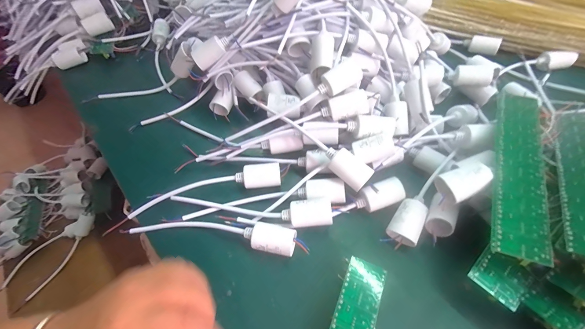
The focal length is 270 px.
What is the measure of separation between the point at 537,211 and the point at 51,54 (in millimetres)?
727

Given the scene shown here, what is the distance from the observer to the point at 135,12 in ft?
1.677

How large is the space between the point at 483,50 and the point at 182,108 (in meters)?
0.505

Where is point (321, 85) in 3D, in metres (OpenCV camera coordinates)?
(0.034, -0.093, 0.318)

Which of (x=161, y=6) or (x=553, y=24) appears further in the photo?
(x=161, y=6)

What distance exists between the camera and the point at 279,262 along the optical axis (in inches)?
11.21

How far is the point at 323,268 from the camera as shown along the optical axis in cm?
28.0

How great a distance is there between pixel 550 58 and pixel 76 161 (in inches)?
37.38

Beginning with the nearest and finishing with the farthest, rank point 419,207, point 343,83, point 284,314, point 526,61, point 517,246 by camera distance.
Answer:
point 517,246 → point 284,314 → point 419,207 → point 343,83 → point 526,61

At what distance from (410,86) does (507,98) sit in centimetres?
10.5

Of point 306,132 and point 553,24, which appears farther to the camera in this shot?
point 553,24

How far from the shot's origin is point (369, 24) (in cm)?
34.4

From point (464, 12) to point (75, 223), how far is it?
0.855 m

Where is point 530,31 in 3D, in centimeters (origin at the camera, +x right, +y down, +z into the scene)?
(39.3, -22.0, 44.8)

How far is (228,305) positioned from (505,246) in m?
0.247

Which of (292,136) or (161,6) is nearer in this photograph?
(292,136)

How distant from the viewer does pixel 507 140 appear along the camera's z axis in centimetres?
27.8

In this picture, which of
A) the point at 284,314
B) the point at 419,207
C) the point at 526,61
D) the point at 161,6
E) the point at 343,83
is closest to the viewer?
the point at 284,314

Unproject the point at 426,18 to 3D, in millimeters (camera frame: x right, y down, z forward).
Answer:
(233, -254, 472)

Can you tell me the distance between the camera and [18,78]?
1.620 feet

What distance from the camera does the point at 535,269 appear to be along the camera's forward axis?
22.6 cm

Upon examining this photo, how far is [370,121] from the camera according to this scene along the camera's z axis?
12.33 inches

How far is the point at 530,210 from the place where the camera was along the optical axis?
0.230m
